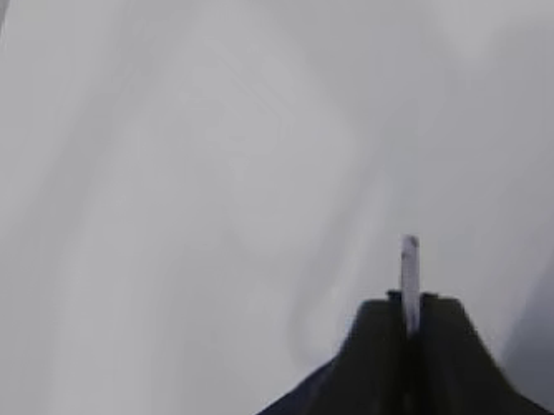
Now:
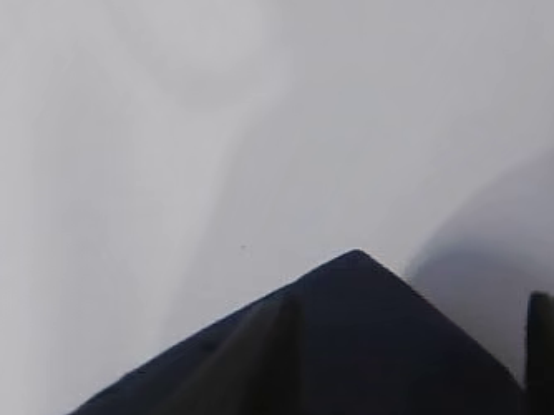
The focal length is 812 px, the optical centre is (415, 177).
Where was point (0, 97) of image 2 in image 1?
[102, 275]
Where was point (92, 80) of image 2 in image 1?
[186, 249]
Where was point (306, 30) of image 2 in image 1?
[371, 185]
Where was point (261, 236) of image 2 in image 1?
hidden
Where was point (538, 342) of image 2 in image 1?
on the gripper
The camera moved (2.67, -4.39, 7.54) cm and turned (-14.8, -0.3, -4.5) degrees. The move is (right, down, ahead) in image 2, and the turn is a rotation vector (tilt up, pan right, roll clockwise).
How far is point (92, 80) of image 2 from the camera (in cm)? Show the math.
Match in image 1: (186, 249)
Lens distortion: small
Corrected for the turn = (186, 249) rotated by (14.8, 0.3, 4.5) degrees = (191, 20)
Shift in x = 191 − 92 = 99 px
Pixels from centre = 191 − 415 = -224 px
Depth = (focal length × move right − pixels from centre × move ahead) / shift = (812 × 2.67 − (-224) × 7.54) / 99 = (2168.04 − (-1688.96)) / 99 = 3857 / 99 = 39.0 cm
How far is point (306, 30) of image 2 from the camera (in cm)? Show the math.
Match in image 1: (371, 185)
Lens distortion: small
Corrected for the turn = (371, 185) rotated by (14.8, 0.3, 4.5) degrees = (382, -32)
Shift in x = 382 − 306 = 76 px
Pixels from centre = 382 − 415 = -33 px
Depth = (focal length × move right − pixels from centre × move ahead) / shift = (812 × 2.67 − (-33) × 7.54) / 76 = (2168.04 − (-248.82)) / 76 = 2416.86 / 76 = 31.8 cm
